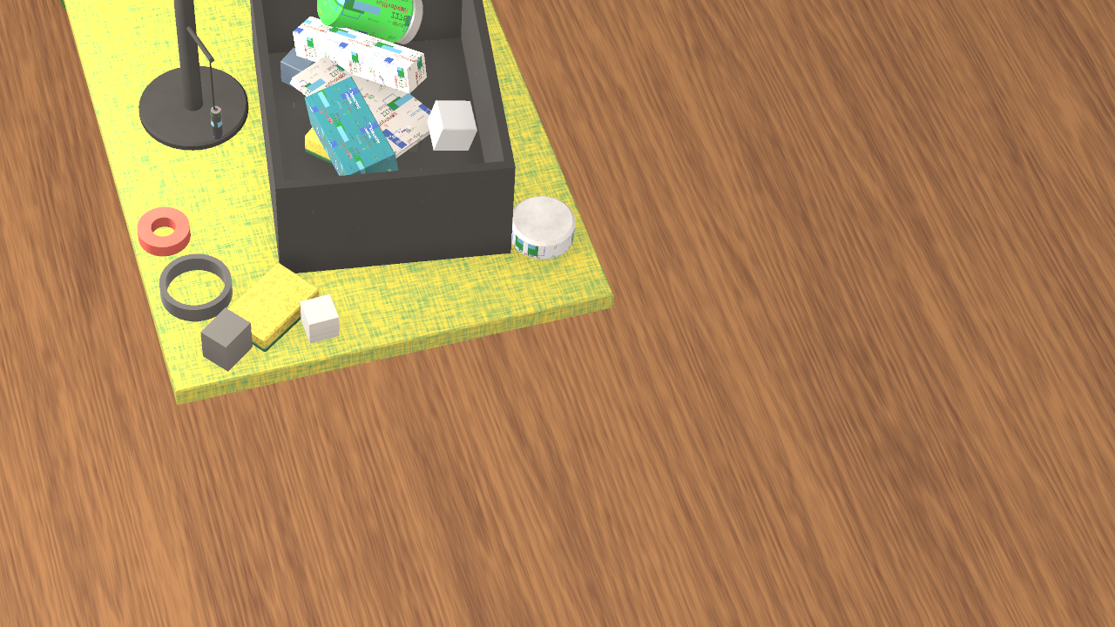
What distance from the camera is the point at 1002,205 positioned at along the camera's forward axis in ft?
15.369

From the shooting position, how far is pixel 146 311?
4442mm

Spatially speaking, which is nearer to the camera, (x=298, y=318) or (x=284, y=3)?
(x=298, y=318)

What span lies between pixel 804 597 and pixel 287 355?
49.33 inches

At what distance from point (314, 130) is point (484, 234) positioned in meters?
0.258

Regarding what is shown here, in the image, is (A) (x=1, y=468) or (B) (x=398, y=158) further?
(A) (x=1, y=468)

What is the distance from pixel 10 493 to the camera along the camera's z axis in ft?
13.780

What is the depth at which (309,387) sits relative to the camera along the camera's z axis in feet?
14.300

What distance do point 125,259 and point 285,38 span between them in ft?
3.615

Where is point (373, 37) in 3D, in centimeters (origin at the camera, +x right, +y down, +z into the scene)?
(-24.2, -36.2, 336.4)

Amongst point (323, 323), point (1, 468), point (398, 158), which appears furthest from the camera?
point (1, 468)

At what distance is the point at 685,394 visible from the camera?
14.396 feet

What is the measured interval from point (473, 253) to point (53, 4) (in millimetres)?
1836

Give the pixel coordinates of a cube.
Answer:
[320, 319]

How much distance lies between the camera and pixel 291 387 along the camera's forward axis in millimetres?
4358

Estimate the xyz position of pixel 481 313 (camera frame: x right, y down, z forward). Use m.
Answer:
(-0.097, -0.001, 3.280)

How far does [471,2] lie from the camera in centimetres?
340.0

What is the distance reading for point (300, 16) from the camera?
3.487 meters
